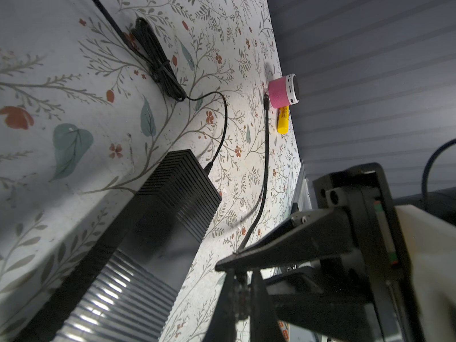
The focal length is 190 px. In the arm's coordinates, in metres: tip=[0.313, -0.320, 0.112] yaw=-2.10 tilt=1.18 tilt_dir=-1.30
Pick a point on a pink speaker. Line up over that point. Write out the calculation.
Pink speaker: pixel (283, 87)
Where the gripper would land: (147, 267)
Offset right in the image: about 0.275 m
Offset up in the image: about 0.304 m
Image right, in the arm's axes = (cos(yaw), sin(yaw)) = (cos(-2.10), sin(-2.10)) = (-0.505, -0.863)
Image up, in the arm's axes = (-sin(yaw), cos(yaw)) = (0.863, -0.505)
Move = offset right * image right + offset up * image up = 0.275 * (-0.505, -0.863) + 0.304 * (0.863, -0.505) = (0.123, -0.391) m
Target = tip + move = (0.313, -0.320) + (0.123, -0.391) = (0.436, -0.711) m
Distance to move = sqrt(0.123^2 + (-0.391)^2) = 0.410 m
Lined up to begin with (within 0.02 m)? 0.410 >= 0.02, so no
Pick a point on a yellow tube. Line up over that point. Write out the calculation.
Yellow tube: pixel (283, 126)
Where the gripper would land: (147, 267)
Offset right in the image: about 0.332 m
Offset up in the image: about 0.245 m
Image right, in the arm's axes = (cos(yaw), sin(yaw)) = (cos(-2.10), sin(-2.10)) = (-0.505, -0.863)
Image up, in the arm's axes = (-sin(yaw), cos(yaw)) = (0.863, -0.505)
Move = offset right * image right + offset up * image up = 0.332 * (-0.505, -0.863) + 0.245 * (0.863, -0.505) = (0.044, -0.410) m
Target = tip + move = (0.313, -0.320) + (0.044, -0.410) = (0.357, -0.730) m
Distance to move = sqrt(0.044^2 + (-0.410)^2) = 0.412 m
Lined up to begin with (within 0.02 m)? 0.412 >= 0.02, so no
